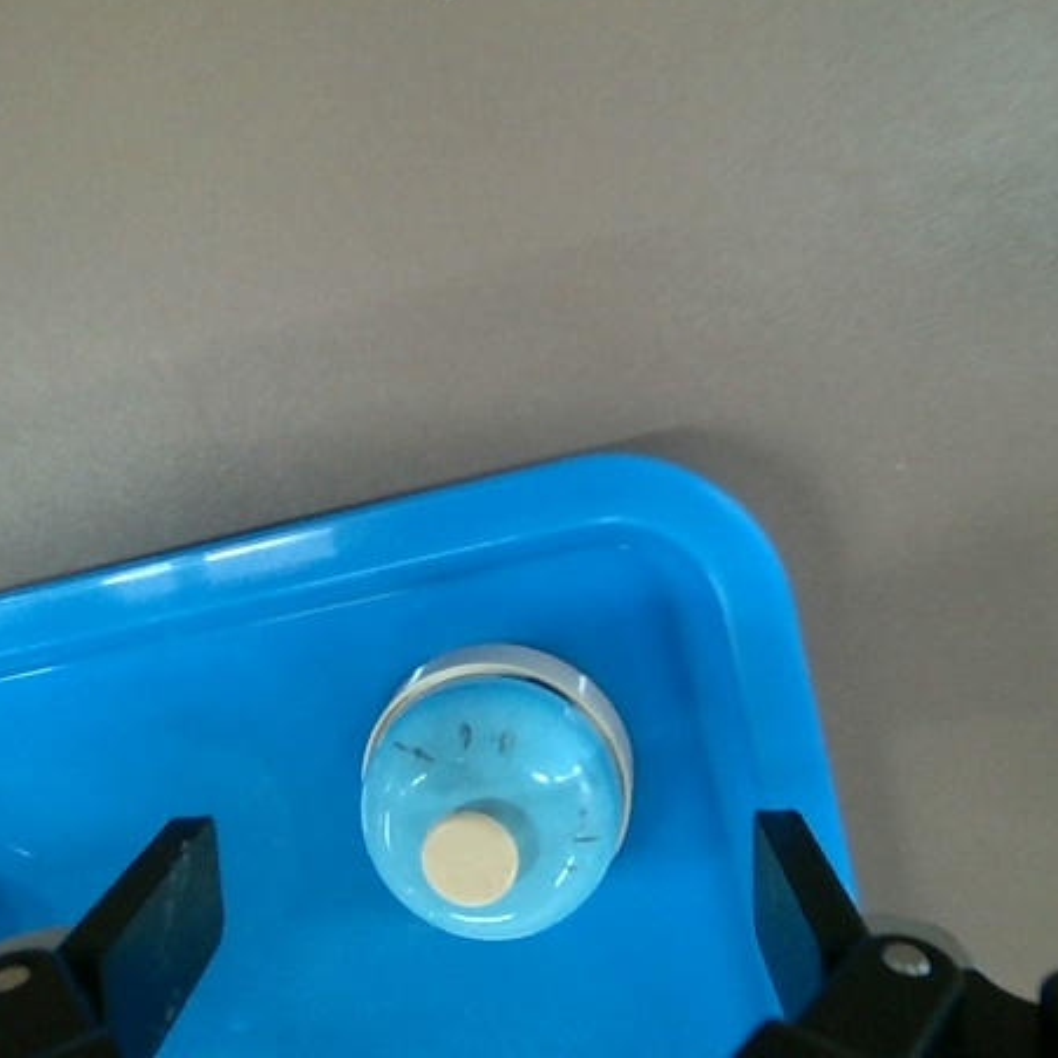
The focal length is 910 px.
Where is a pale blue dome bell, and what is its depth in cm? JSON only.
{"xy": [500, 758], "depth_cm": 18.8}
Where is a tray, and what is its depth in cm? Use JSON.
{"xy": [5, 742], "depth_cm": 24.1}
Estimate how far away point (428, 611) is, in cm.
22.0
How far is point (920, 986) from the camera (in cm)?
9.9
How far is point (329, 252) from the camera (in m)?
0.211
